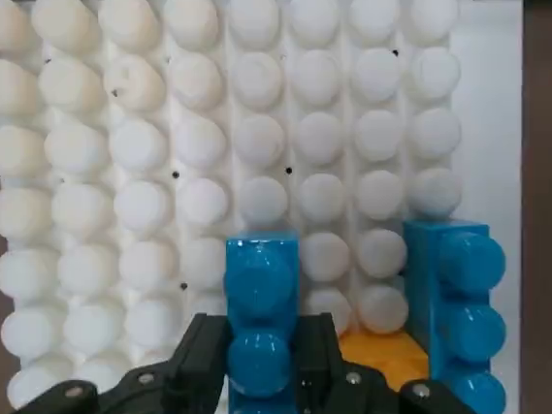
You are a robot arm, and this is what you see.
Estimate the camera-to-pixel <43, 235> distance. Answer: 0.200 metres
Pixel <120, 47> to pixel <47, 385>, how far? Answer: 0.182 metres
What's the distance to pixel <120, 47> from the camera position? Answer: 0.195 metres
